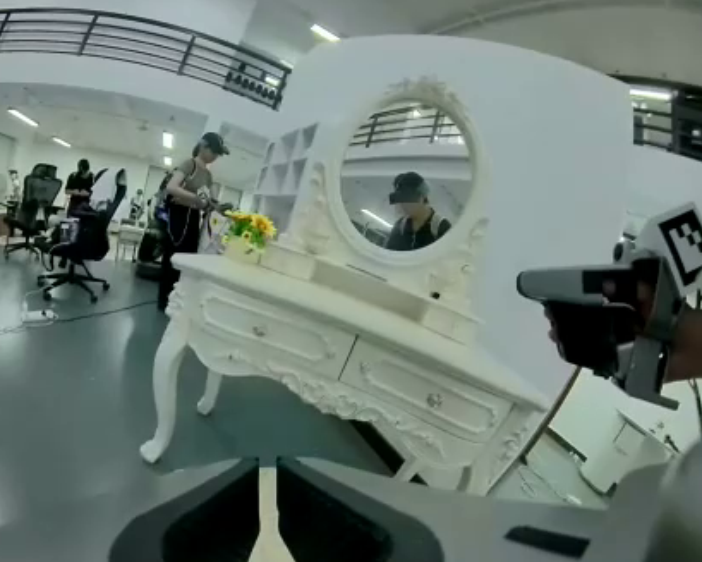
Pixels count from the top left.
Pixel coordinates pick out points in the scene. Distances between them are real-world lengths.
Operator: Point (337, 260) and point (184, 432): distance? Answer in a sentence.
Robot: In the real scene, point (337, 260) and point (184, 432) are separated by 37.3 inches, point to point.
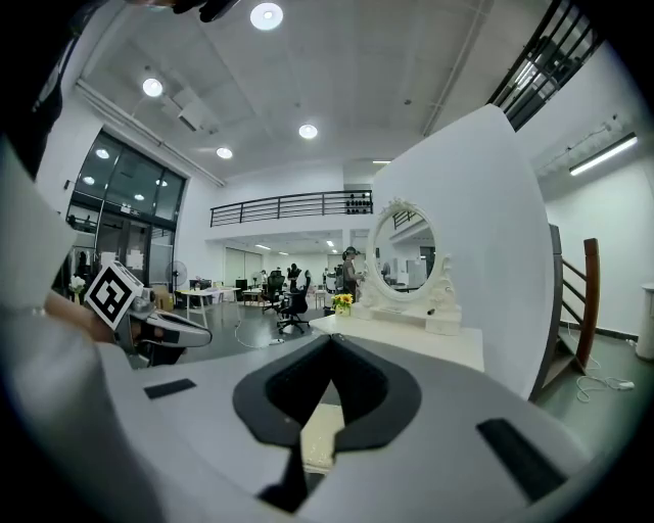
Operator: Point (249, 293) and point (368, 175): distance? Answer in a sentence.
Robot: In the real scene, point (249, 293) and point (368, 175) are separated by 235.4 inches, point to point.
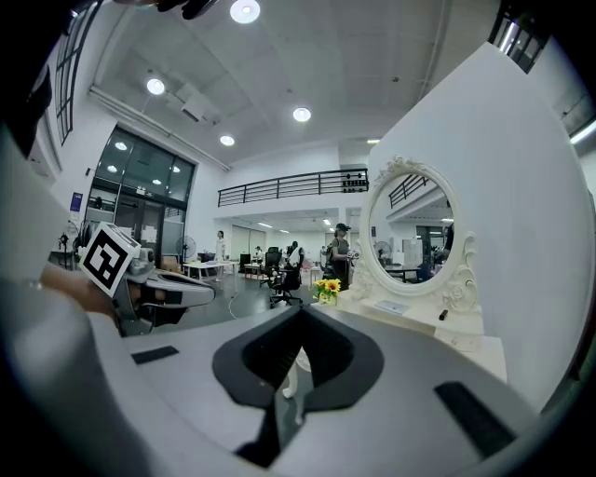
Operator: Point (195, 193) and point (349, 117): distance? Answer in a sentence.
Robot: In the real scene, point (195, 193) and point (349, 117) are separated by 240.0 inches, point to point.
